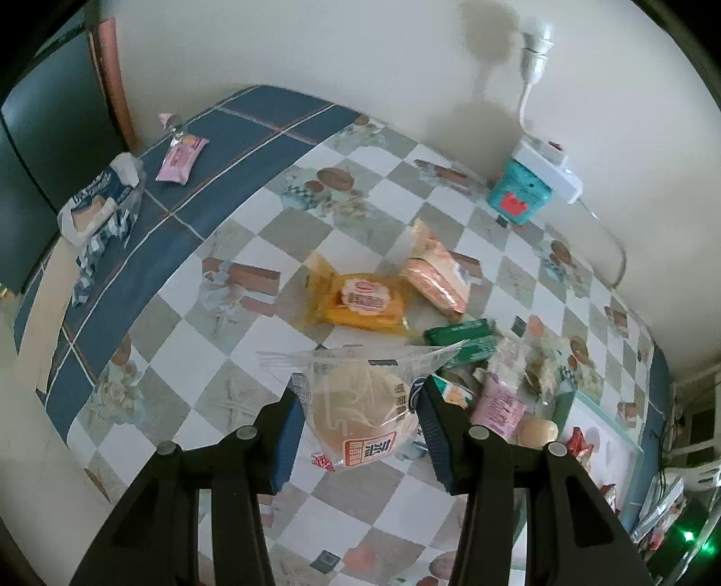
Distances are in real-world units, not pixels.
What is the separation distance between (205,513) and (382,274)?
0.32 metres

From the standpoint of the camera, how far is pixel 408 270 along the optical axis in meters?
0.25

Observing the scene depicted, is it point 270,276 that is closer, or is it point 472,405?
point 472,405

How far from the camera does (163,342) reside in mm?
234

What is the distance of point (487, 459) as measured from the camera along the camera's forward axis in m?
0.06

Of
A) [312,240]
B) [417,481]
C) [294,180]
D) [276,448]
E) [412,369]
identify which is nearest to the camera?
[276,448]

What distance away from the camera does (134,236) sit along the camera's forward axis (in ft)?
0.88

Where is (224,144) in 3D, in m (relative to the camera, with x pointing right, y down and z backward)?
(-0.220, -0.270, -0.354)

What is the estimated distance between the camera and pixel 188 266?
26.9 centimetres

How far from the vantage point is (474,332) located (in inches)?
10.69

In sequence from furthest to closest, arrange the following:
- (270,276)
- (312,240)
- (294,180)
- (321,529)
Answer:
(294,180) → (312,240) → (270,276) → (321,529)

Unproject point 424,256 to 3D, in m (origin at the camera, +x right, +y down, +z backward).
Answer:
(0.061, -0.049, -0.251)

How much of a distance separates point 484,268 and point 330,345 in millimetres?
225

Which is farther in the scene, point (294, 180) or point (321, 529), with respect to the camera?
point (294, 180)

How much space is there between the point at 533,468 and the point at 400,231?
0.31m

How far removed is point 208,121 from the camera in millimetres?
377

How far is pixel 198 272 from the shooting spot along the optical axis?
26.9 centimetres

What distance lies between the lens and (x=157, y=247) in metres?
0.27

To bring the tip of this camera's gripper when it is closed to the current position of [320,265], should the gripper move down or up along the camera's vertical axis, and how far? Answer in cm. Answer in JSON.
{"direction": "up", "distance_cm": 7.7}

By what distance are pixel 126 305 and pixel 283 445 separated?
29.7cm

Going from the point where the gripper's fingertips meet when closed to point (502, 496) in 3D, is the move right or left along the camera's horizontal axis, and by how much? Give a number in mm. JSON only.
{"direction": "right", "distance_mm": 35}

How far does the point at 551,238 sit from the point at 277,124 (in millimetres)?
529

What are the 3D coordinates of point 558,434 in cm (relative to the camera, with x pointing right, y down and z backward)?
(23.8, 14.9, -24.4)

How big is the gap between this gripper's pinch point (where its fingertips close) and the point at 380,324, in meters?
0.13

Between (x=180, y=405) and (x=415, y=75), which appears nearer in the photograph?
(x=180, y=405)

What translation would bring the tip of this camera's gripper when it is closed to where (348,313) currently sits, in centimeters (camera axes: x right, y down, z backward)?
(-1.0, -3.1, -11.5)
